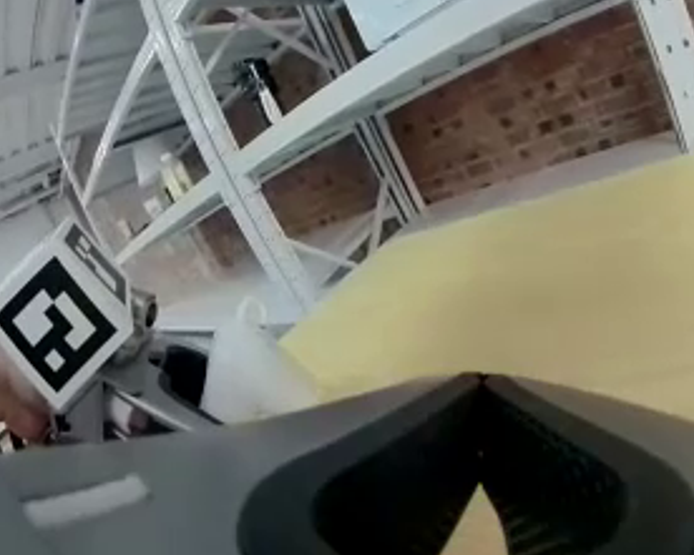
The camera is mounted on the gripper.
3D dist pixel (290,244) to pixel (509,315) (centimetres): 77.2
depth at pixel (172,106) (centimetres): 152.5
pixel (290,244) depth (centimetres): 101.7
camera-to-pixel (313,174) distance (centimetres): 176.2
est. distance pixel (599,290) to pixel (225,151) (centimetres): 90.2
